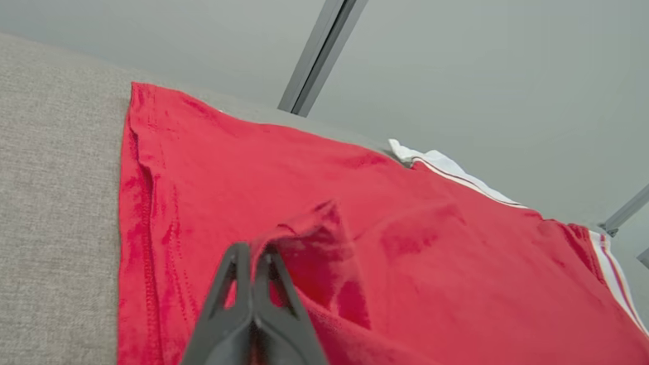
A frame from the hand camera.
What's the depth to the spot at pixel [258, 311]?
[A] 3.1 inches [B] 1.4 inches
A

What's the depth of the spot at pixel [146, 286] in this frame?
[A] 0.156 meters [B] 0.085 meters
A

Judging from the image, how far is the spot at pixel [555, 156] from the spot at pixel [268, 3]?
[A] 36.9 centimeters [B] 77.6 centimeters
B

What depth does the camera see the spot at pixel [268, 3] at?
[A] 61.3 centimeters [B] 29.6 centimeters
A

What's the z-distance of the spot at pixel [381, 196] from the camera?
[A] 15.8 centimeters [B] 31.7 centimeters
B

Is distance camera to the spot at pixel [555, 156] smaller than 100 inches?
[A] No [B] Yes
B

